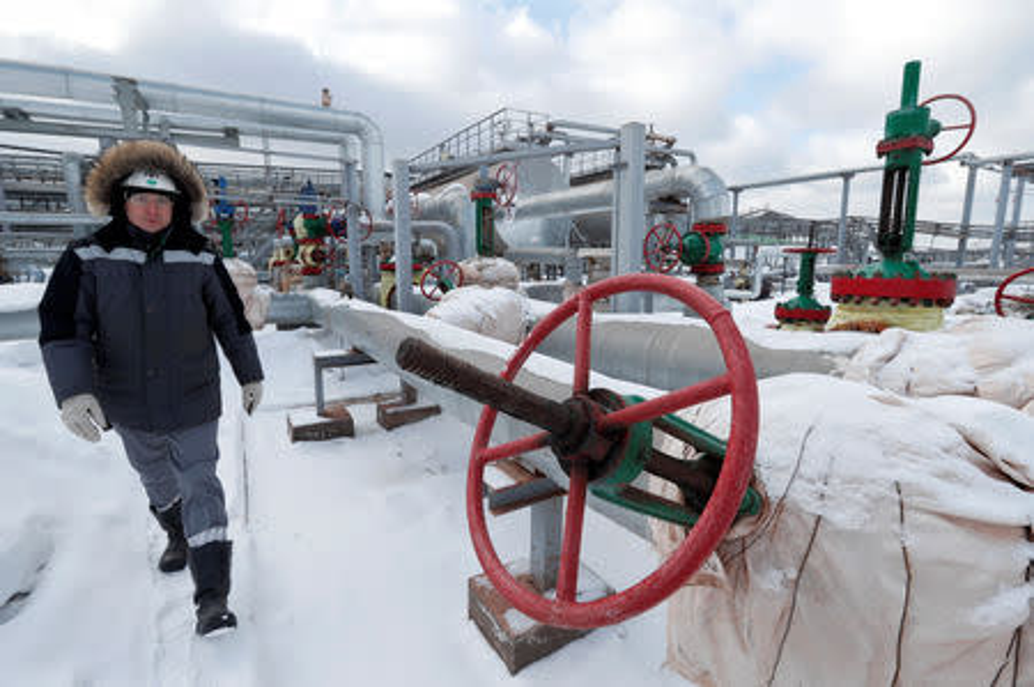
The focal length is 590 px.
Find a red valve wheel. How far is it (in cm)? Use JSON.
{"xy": [623, 417], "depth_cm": 111.8}
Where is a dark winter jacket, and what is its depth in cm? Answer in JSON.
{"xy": [145, 327], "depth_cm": 219.6}
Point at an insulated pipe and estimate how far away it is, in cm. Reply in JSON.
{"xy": [672, 352], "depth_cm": 287.4}
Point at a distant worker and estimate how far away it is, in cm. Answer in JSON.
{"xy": [155, 352], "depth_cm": 221.3}
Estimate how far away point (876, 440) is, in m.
1.184
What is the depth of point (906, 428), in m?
1.204
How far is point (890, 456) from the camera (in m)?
1.164
